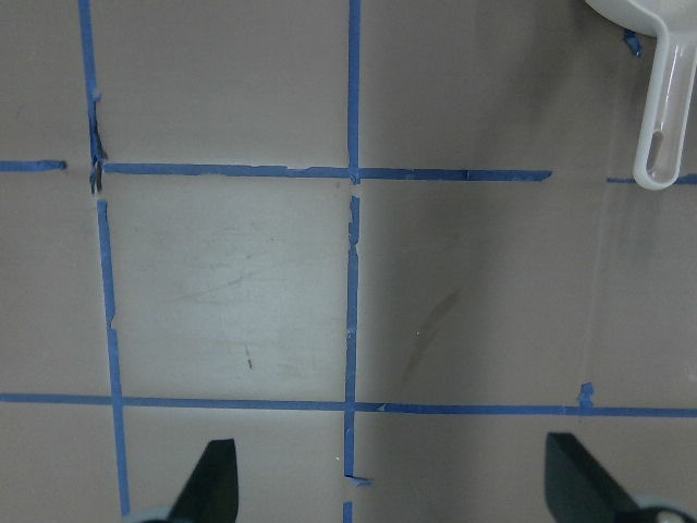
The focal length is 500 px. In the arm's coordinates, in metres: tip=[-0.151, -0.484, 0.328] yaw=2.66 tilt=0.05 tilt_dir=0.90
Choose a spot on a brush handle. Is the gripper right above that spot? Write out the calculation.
Brush handle: at (659, 151)
Going straight down, the gripper lands at: (369, 267)
Gap right in the picture ≈ 0.225 m
Gap up in the picture ≈ 0.102 m
Picture right, in the arm's axes = (cos(yaw), sin(yaw)) = (cos(2.66), sin(2.66)) = (-0.886, 0.463)
Picture up, in the arm's axes = (-sin(yaw), cos(yaw)) = (-0.463, -0.886)
Move = gap right × picture right + gap up × picture up = 0.225 × (-0.886, 0.463) + 0.102 × (-0.463, -0.886) = (-0.247, 0.014) m
New position = tip + move = (-0.151, -0.484) + (-0.247, 0.014) = (-0.398, -0.470) m
Distance to move = √((-0.247)² + 0.014²) = 0.247 m
Lined up (within 0.02 m)? 0.247 ≥ 0.02, so no
